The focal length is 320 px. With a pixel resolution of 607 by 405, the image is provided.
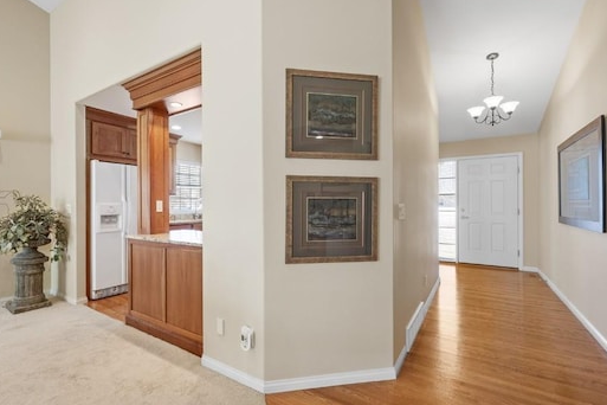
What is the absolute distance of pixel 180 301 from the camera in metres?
2.67

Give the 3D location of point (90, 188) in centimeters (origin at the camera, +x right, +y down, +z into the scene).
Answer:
(-265, -17, 380)

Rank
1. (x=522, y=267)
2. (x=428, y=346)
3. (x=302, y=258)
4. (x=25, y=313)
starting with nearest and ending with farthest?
(x=302, y=258) → (x=428, y=346) → (x=25, y=313) → (x=522, y=267)

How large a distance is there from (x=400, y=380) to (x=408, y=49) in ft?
8.37

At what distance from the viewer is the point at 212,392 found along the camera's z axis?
2.02 meters

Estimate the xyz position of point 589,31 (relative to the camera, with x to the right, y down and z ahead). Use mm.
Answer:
(2722, -1639, 3375)

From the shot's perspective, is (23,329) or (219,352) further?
(23,329)

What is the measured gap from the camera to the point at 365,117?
2.21 meters

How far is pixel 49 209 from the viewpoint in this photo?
12.2ft

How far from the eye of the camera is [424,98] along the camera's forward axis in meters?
3.60

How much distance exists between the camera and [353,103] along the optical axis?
2185 millimetres

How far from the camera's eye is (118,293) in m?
4.10

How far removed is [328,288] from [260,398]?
0.79 m

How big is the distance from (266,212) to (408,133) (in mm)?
1503

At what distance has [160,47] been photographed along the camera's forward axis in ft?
9.08

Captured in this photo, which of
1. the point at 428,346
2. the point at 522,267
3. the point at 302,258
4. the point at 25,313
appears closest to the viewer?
the point at 302,258

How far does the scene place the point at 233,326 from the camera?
2.21 metres

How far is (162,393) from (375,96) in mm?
2368

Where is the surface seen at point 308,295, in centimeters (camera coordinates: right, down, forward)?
(2, 61, 213)

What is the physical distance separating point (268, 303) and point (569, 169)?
3.74 m

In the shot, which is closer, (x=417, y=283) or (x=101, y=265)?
(x=417, y=283)

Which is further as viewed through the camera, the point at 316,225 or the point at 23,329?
the point at 23,329

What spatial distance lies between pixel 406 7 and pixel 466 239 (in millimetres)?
5008
